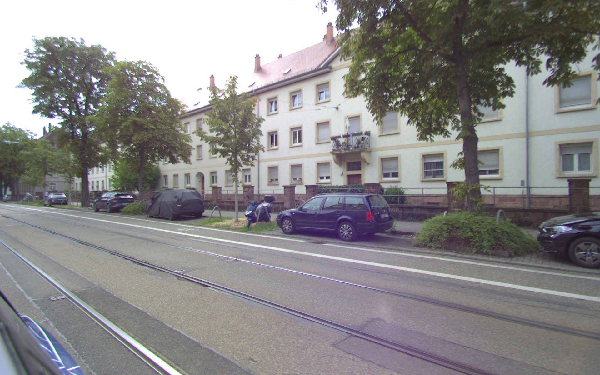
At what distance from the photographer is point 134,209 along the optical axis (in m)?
21.2

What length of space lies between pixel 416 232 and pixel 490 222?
3.08 metres

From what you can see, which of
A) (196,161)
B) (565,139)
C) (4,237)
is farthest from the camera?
(196,161)

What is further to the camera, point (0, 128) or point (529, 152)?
point (0, 128)

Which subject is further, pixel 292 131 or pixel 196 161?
pixel 196 161

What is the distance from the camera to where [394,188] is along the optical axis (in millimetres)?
20023

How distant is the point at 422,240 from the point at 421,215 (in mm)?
4867

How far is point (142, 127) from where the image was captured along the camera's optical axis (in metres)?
20.3

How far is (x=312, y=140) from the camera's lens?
2438cm

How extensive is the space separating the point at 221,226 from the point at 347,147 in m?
11.2

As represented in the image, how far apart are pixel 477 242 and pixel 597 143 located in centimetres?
1131

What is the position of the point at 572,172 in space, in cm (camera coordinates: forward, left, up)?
(1449, -1291, 65)

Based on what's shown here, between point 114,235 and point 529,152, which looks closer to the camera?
point 114,235

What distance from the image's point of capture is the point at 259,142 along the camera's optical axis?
1469 centimetres

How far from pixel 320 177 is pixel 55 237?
55.5ft

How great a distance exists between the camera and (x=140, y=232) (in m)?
12.2

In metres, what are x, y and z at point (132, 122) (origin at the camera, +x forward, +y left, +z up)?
(19.64, 10.24, 3.89)

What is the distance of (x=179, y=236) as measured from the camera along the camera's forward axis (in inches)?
425

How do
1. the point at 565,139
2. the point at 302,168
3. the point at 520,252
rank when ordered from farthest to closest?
the point at 302,168 > the point at 565,139 > the point at 520,252

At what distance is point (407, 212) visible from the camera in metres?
13.3

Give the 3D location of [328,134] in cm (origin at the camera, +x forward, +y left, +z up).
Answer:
(2356, -252, 383)

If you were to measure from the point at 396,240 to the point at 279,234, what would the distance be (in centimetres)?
430

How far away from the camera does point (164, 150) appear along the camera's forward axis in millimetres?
21831
